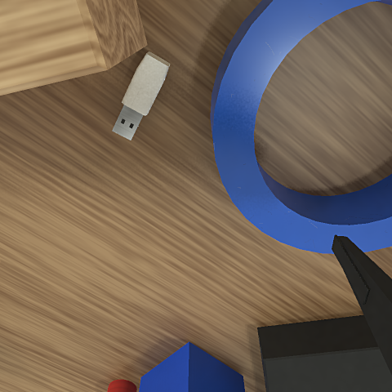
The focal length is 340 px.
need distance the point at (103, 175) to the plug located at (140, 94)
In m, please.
That's roughly 0.043 meters.
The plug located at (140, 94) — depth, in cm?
12.4 centimeters, roughly.
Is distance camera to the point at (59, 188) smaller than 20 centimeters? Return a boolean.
true
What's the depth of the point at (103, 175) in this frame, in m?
It's roughly 0.150 meters from the lens.
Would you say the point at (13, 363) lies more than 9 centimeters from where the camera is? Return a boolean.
true
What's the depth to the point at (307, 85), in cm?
It's 13.2 centimeters away.
